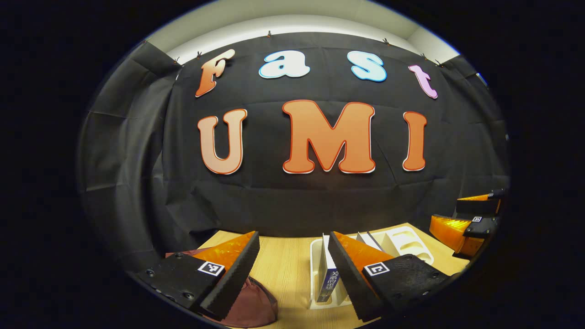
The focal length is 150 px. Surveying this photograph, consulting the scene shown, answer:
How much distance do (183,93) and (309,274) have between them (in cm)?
120.4

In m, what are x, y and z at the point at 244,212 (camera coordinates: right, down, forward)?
(-0.219, 0.244, 0.627)

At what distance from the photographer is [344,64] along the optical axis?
484 mm

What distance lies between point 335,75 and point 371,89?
6.72 inches

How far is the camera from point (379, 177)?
1.767 feet

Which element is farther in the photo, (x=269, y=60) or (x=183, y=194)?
(x=183, y=194)

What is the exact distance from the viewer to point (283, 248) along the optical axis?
1.872 feet

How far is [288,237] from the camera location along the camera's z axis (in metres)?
0.660

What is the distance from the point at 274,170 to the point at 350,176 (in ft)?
0.986

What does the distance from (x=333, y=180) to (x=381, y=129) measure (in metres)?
0.309

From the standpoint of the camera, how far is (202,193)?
66.3 cm

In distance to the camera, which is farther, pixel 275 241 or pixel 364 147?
pixel 275 241

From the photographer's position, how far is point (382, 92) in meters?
0.449

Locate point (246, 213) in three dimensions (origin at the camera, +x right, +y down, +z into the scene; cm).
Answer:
(-21.2, 24.6, 62.6)

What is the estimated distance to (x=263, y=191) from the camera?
58.7 cm

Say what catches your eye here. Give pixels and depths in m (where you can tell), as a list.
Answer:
- blue-spined book (328, 274)
- schoolbag (251, 304)
- wooden table (285, 260): 0.482 m

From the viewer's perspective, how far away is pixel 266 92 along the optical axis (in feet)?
1.738

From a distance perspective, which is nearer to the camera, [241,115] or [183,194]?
[241,115]
